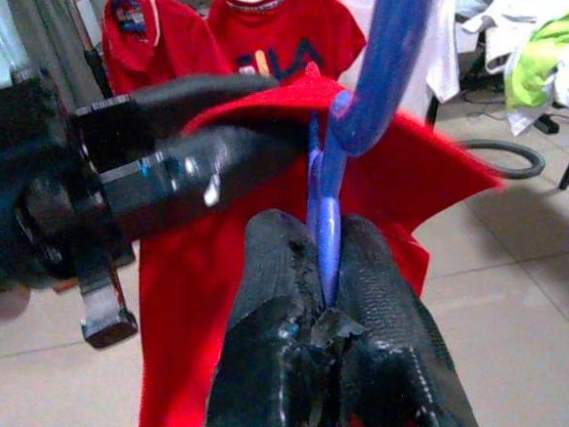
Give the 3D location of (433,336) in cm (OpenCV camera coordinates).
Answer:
(2.4, 1.9, 6.1)

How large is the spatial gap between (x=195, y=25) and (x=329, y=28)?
28.0 cm

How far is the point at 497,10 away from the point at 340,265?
0.844 metres

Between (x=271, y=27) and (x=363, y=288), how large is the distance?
923 mm

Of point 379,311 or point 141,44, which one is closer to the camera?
point 379,311

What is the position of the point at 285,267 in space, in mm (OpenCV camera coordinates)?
(0, 9, 68)

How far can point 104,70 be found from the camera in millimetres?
880

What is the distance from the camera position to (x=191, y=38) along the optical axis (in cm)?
78.0

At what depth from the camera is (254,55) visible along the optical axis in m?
0.914

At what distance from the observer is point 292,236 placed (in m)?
0.075

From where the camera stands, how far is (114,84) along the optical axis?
0.922 metres

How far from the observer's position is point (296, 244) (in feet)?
0.238

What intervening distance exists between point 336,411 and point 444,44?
3.107 ft

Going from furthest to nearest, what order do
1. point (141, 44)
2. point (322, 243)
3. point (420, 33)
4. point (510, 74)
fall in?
point (141, 44), point (510, 74), point (322, 243), point (420, 33)

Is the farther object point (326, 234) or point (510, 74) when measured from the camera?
point (510, 74)

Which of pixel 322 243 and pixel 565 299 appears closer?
pixel 322 243

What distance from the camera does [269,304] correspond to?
6.2cm

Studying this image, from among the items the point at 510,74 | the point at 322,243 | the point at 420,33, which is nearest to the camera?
the point at 420,33

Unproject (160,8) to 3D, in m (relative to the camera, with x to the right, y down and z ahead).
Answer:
(-0.250, -0.416, 0.778)

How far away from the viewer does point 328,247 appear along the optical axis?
0.247 ft

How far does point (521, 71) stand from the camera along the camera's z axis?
621mm
